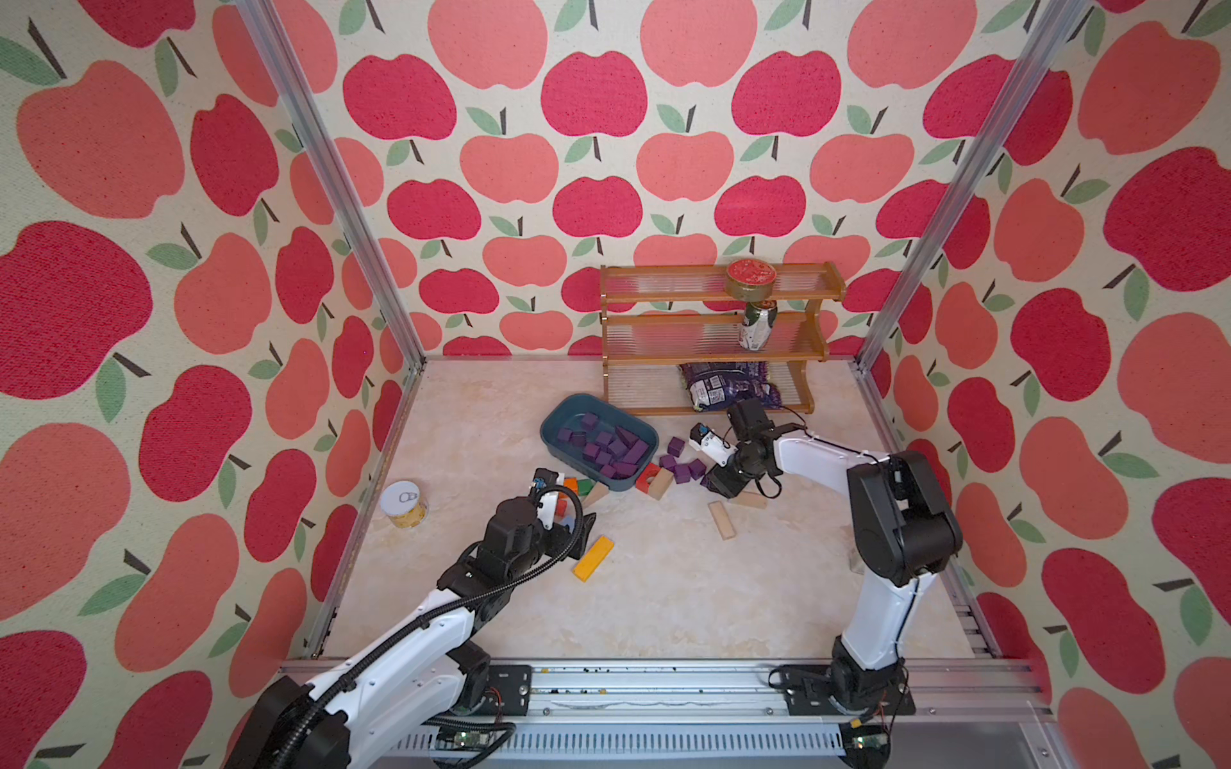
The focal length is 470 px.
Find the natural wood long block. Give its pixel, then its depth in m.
(717, 511), 0.949 m
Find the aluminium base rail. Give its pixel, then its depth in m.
(553, 712), 0.750 m
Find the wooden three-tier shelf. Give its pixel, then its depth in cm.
(676, 338), 121.6 cm
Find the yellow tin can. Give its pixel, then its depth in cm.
(401, 500), 91.0 cm
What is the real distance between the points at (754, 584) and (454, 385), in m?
0.824
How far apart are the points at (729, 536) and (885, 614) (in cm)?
35.9
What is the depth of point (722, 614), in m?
0.834
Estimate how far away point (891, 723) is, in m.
0.706
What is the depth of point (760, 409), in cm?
82.5
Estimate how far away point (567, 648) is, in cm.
79.7
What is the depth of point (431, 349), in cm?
125.8
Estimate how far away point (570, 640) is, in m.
0.805
